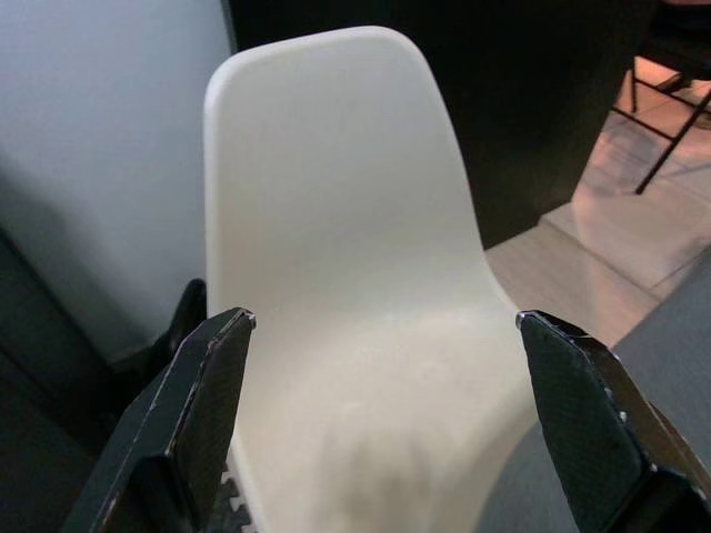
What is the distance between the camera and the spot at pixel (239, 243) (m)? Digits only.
0.401

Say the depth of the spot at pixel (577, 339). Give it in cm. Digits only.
8.8

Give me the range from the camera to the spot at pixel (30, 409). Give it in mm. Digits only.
436

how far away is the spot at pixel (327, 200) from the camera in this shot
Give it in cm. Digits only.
43.7

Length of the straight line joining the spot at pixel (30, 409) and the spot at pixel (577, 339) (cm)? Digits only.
52.0

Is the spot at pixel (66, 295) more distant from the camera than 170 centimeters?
No.

